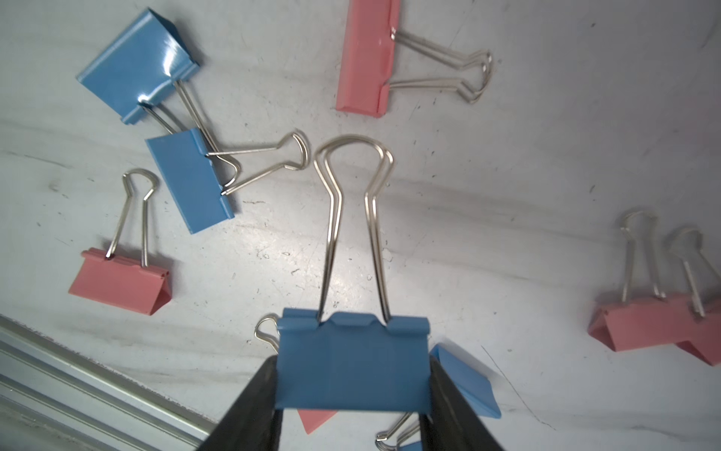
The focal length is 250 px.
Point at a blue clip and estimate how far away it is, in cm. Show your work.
Location: (146, 60)
Endpoints: (106, 103), (178, 33)
Size in pixels = sqrt((178 - 106)^2 + (103 - 33)^2) = 100 px
Actual size: about 5.1 cm
Distance = focal length * actual size / size in pixels = 250 * 5.1 / 100 = 12.8 cm
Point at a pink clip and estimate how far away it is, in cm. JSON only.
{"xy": [116, 280], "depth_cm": 15.2}
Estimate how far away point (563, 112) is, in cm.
13.9
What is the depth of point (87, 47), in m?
0.136
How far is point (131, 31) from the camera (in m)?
0.121
